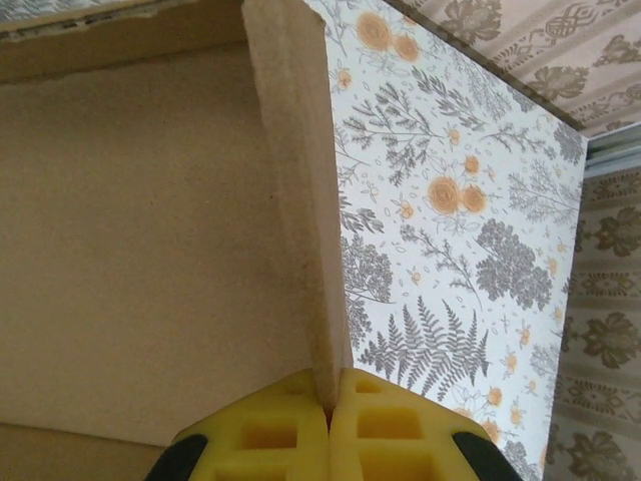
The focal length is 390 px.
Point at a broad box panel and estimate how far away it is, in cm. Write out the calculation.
Pixel: (130, 230)
Opposite edges: (105, 70), (164, 443)
Size in pixels = √((164 − 105)² + (443 − 70)²) = 378 px
True size ≈ 13.8 cm
Depth = focal length × true size / size in pixels = 390 × 13.8 / 378 = 14.2 cm
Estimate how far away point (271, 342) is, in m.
0.131
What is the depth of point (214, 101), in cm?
12.0
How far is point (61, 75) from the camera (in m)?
0.130
